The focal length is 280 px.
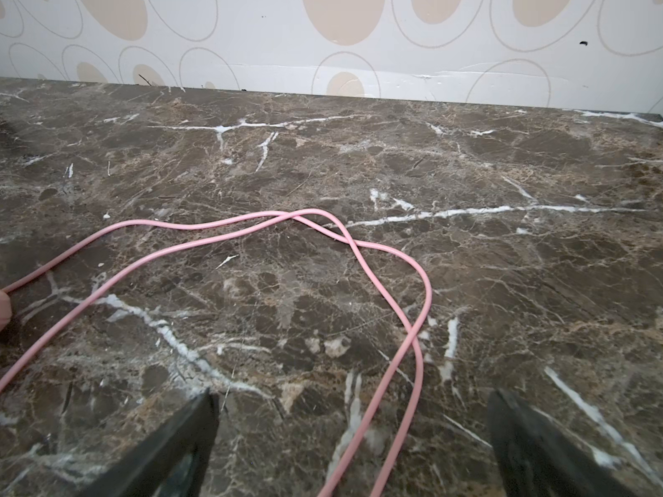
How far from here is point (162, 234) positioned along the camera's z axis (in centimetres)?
25.3

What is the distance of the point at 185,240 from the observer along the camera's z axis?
0.246 metres

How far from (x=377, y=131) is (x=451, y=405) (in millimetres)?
266

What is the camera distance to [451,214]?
0.232 metres

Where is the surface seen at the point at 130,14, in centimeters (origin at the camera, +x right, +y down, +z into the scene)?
(-28.8, -31.7, 42.7)

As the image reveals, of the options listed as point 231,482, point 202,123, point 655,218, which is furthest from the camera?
point 202,123

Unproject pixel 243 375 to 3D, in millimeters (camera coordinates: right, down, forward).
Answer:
(-52, 71, 174)

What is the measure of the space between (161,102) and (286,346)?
1.284 ft

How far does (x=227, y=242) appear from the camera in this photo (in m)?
0.239

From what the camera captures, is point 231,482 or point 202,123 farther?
point 202,123

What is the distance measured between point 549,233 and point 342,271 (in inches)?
6.54

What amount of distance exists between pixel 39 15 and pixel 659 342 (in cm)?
81.2

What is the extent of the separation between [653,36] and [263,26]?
45.9 centimetres

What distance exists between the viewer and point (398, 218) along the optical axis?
235 millimetres

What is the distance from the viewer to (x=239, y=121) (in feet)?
1.175

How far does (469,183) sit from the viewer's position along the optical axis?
0.824 feet

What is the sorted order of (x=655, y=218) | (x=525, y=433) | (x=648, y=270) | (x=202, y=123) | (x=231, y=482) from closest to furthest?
(x=525, y=433) < (x=231, y=482) < (x=648, y=270) < (x=655, y=218) < (x=202, y=123)

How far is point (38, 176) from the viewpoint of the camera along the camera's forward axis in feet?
1.060

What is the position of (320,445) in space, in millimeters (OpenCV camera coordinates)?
(-5, 96, 148)

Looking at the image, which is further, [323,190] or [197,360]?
[323,190]

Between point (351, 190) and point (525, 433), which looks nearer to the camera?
point (525, 433)

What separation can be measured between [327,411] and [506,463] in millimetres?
95

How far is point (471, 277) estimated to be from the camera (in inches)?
7.64
